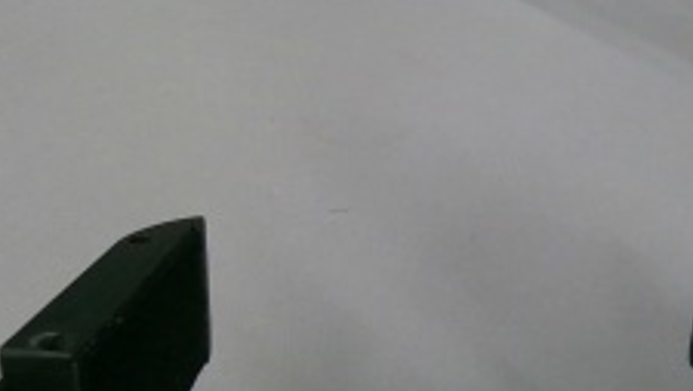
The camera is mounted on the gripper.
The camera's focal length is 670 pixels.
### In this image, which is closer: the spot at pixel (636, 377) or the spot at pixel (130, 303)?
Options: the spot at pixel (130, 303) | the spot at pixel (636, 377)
the spot at pixel (130, 303)

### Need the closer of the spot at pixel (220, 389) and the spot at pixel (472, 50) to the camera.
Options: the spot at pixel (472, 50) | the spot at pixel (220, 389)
the spot at pixel (220, 389)

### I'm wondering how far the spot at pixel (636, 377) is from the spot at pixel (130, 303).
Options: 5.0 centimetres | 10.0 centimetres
10.0 centimetres

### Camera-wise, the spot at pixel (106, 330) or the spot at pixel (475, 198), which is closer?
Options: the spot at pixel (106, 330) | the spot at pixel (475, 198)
the spot at pixel (106, 330)

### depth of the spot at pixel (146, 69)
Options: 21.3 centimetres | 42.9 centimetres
21.3 centimetres

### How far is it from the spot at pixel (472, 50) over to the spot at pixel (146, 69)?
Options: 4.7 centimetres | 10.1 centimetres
10.1 centimetres

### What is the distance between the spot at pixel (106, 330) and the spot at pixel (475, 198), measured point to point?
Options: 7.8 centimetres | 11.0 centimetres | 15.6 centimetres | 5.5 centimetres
11.0 centimetres

